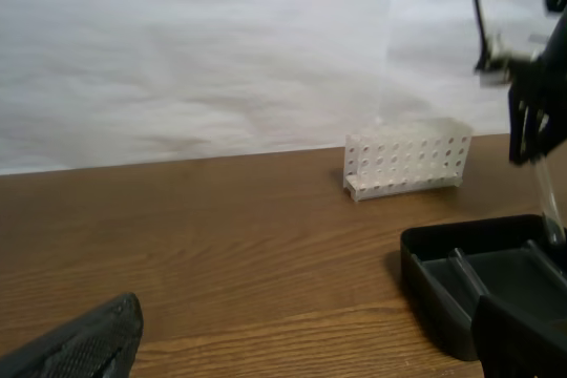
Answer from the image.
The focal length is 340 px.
The black tray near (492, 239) within 520mm of the fingers' ends? -> yep
